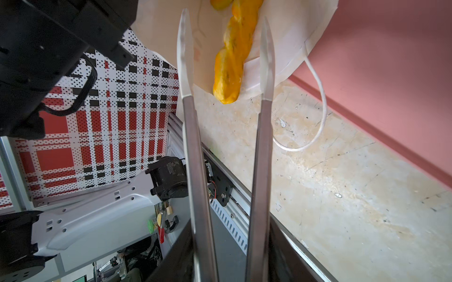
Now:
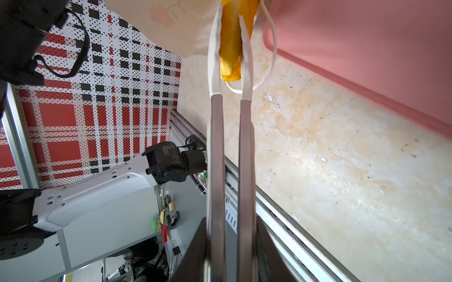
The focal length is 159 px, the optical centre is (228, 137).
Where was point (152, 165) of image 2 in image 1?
[157, 185]
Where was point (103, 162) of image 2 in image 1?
[98, 168]
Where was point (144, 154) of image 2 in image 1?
[147, 172]
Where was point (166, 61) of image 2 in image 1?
[164, 63]
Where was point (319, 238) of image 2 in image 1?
[329, 267]
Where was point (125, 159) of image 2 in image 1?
[121, 165]
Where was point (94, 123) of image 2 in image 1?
[88, 129]
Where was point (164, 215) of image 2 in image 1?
[162, 219]
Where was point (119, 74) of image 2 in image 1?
[115, 77]
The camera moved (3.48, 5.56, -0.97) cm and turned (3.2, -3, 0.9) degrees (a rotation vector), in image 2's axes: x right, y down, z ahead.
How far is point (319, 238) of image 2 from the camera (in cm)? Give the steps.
In image 1: (329, 267)
Lens distortion: small, but non-square pixels can throw off triangulation
Depth by eye: about 22.4 cm
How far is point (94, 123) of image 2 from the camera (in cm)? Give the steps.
In image 1: (88, 129)
Lens distortion: small
With the camera's turn undone = (88, 129) rotated by (-3.2, 3, -0.9) degrees = (102, 140)
Disparity in y = 140 - 123 = 17 px
Pixels from centre = 140 - 137 = 3 px
Depth = (focal length * move down - pixels from centre * move ahead) / disparity = (159 * 5.56 - 3 * (-0.97)) / 17 = (884.04 - (-2.91)) / 17 = 886.95 / 17 = 52.2 cm
